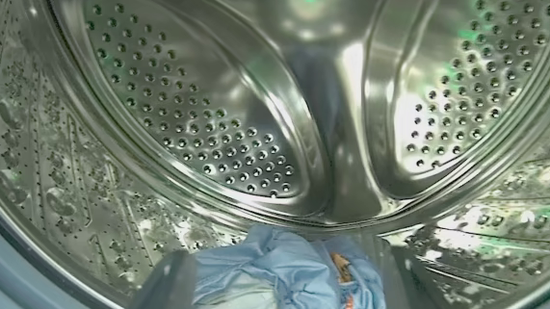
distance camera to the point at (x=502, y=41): 42.1 cm.
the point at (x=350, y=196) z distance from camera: 50.1 cm.
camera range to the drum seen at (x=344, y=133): 46.6 cm.
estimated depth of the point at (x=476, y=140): 47.0 cm.
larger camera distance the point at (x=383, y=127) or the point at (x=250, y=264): The point at (x=383, y=127).
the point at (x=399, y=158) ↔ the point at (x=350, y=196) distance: 6.6 cm.
